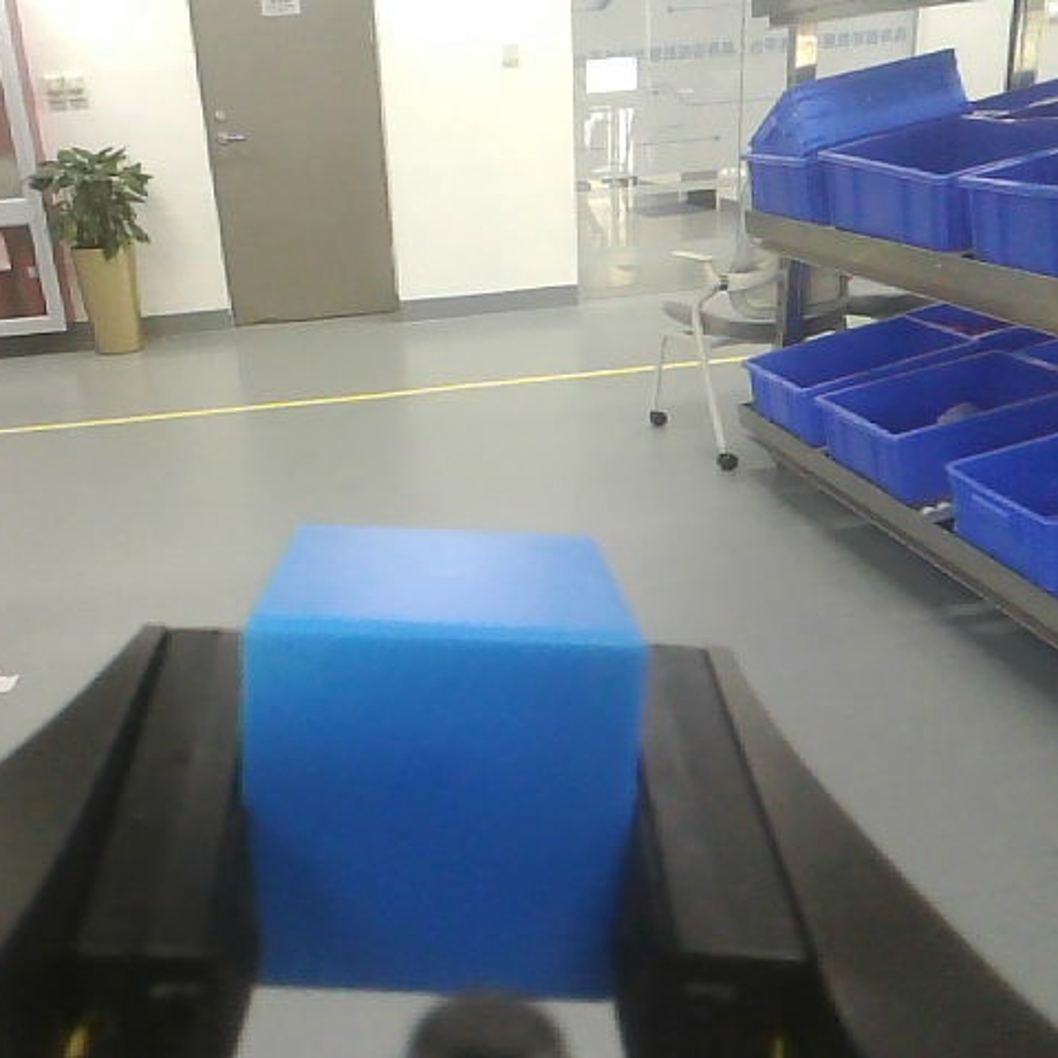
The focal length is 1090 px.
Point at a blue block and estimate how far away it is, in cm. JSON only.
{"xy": [446, 682], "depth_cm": 8.7}
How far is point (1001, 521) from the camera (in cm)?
189.3
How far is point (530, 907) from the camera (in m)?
0.09
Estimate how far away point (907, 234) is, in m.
2.10
